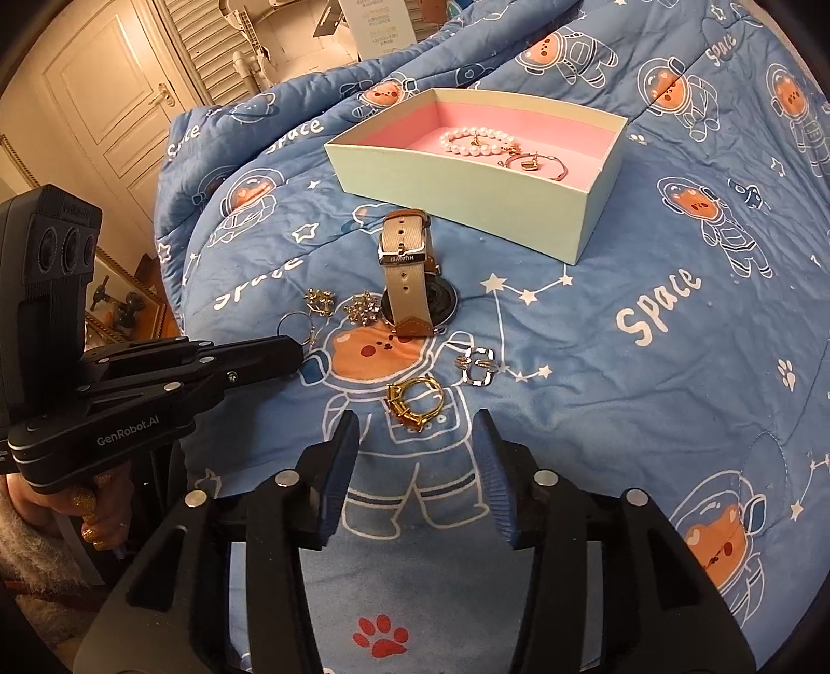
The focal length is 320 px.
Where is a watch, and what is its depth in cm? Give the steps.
Position in the image: (419, 300)
Edges: (414, 209), (420, 337)
Span in the image = √((420 − 414)² + (337 − 209)²) = 128 px
True span ≈ 5.9 cm
Depth = focal length × true span ÷ span in the image = 320 × 5.9 ÷ 128 = 14.8 cm
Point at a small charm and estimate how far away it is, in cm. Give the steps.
Position in the image: (364, 310)
Edges: (351, 322), (375, 298)
Span in the image = √((375 − 351)² + (322 − 298)²) = 34 px
True span ≈ 1.8 cm
Depth = focal length × true span ÷ span in the image = 320 × 1.8 ÷ 34 = 16.9 cm
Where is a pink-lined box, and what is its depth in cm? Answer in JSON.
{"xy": [390, 157], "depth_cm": 18.3}
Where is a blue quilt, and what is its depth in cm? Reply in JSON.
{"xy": [669, 363], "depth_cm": 11.4}
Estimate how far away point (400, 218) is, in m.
0.127
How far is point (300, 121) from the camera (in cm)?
30.6
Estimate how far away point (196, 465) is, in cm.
13.4
